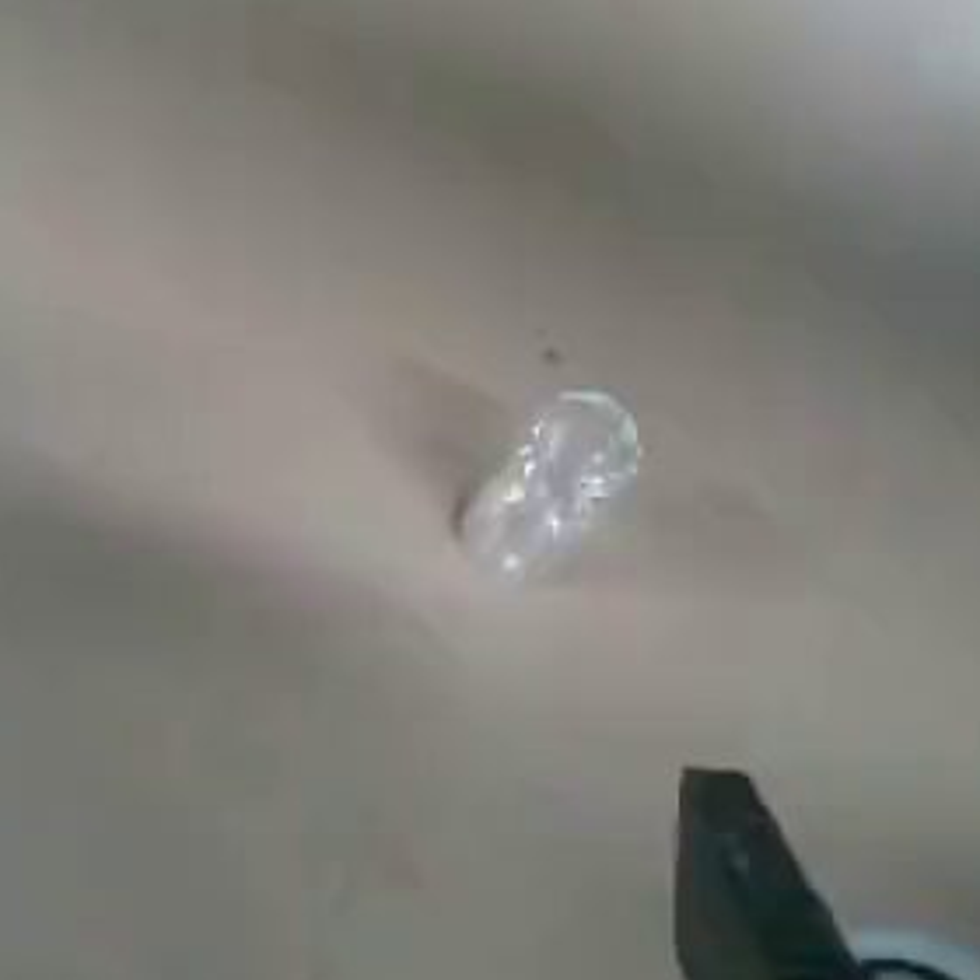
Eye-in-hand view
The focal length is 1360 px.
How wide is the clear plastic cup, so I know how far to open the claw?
1 inch
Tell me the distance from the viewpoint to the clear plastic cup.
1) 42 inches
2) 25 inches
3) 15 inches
3
